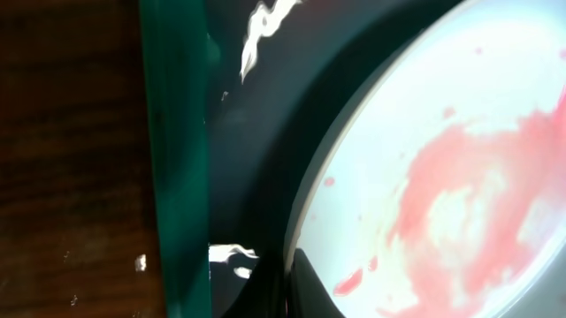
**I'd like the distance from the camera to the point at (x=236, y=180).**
About 98 mm.

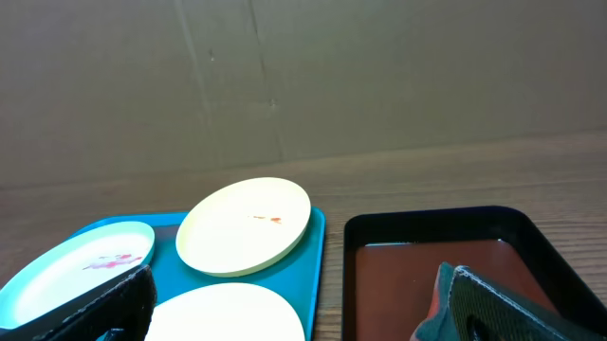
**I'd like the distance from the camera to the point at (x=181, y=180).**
About 664 mm.

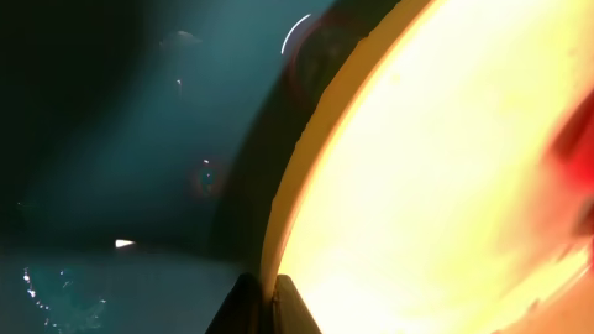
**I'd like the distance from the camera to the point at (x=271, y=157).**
About 94 mm.

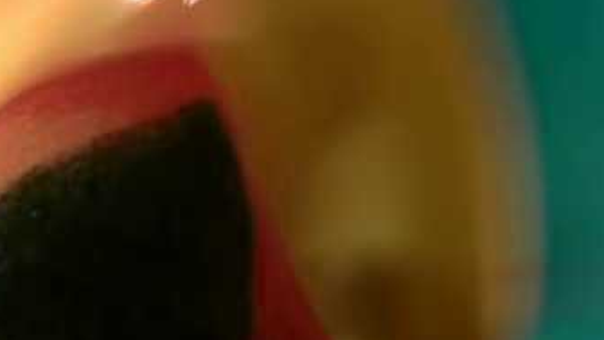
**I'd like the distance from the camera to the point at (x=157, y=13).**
About 76 mm.

